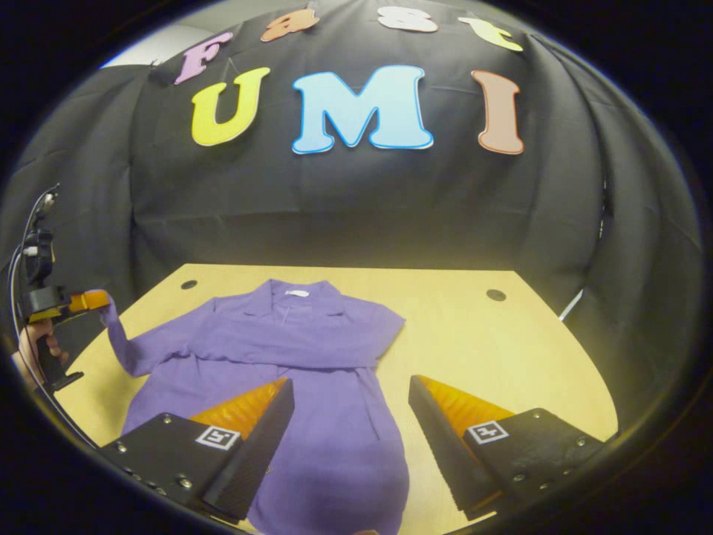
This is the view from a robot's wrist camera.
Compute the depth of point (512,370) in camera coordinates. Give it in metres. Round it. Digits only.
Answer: 0.29
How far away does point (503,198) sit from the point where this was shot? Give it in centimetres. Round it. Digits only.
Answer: 53
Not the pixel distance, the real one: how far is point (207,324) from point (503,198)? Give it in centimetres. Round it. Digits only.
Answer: 79
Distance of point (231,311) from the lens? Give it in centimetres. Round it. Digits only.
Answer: 46
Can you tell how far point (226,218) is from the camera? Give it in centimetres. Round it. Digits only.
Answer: 64
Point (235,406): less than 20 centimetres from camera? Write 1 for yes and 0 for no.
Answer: 1
